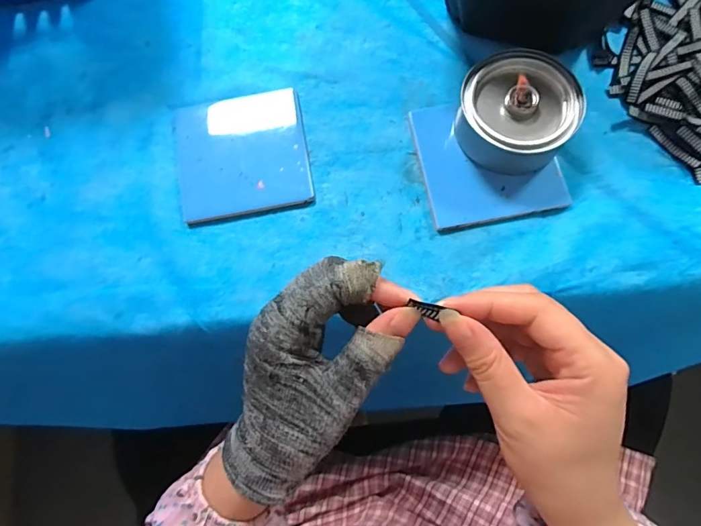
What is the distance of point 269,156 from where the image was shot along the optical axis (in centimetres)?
36.2

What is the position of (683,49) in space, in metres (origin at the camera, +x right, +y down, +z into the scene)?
(0.275, -0.176, 0.369)

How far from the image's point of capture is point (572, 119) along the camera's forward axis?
0.313 metres

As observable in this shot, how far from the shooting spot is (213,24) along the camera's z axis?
16.40 inches

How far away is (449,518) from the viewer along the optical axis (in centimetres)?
46.7

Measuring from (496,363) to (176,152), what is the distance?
30.6 centimetres

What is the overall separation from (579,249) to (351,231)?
0.168 meters

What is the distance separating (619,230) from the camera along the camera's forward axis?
327mm

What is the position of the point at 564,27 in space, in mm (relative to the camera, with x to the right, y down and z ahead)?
(171, -189, 357)

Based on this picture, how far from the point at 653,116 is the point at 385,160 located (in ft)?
0.696

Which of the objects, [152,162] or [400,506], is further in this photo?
[400,506]

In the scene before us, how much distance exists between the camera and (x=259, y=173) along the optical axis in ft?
1.175

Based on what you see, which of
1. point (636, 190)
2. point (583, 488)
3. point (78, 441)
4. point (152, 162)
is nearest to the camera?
point (583, 488)

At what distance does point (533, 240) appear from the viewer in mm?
332

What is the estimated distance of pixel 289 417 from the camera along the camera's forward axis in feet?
0.733

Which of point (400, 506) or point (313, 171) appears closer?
point (313, 171)

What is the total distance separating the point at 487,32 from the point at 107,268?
0.368m

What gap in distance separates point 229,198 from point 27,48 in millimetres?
294

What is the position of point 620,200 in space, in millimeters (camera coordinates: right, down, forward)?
(200, -47, 331)

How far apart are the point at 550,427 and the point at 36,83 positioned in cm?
51.3

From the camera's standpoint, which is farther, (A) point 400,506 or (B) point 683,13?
(A) point 400,506

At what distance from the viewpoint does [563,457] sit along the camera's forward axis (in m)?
0.205

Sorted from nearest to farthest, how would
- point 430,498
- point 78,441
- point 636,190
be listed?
point 636,190 → point 430,498 → point 78,441
